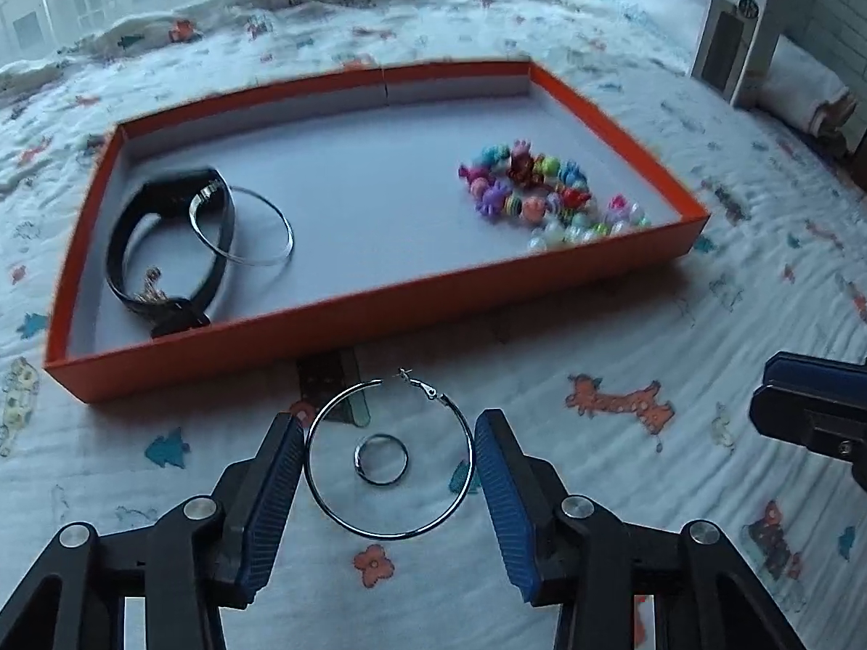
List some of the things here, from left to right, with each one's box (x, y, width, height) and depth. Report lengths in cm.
- black fitness band: [107, 168, 128, 170]; 20.6 cm
- colorful bead bracelet: [458, 140, 191, 111]; 19.9 cm

